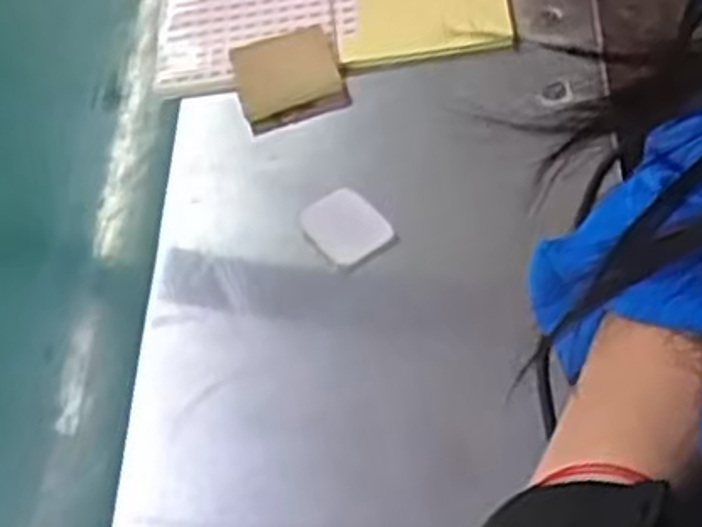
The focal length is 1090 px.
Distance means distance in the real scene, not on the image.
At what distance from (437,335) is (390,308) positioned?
0.028 metres

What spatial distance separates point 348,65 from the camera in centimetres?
62.3

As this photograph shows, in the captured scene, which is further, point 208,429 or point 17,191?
point 17,191

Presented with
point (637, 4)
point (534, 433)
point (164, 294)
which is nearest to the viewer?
point (534, 433)

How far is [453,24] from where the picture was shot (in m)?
0.626

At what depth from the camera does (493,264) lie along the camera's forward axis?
531 mm

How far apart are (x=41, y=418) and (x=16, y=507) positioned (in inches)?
2.03

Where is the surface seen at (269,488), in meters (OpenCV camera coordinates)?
(-0.036, 0.100, 0.482)

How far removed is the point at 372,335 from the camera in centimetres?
52.0

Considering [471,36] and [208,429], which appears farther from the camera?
[471,36]

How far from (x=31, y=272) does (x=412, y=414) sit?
0.257m

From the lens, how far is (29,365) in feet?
1.897

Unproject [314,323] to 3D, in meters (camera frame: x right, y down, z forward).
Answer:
(-0.017, 0.029, 0.527)

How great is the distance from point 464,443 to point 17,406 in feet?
0.774

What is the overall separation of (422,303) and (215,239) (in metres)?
0.116

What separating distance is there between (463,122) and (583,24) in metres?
0.095

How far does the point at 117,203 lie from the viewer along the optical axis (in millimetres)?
629

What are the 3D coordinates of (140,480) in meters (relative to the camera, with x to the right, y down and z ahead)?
(-0.095, 0.099, 0.496)

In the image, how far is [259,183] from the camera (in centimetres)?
58.8

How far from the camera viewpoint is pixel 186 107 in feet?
2.059

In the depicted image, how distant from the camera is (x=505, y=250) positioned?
0.533 metres

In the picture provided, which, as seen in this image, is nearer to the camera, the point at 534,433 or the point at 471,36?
the point at 534,433

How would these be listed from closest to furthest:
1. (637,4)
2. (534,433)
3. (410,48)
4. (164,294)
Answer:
(534,433) < (164,294) < (410,48) < (637,4)
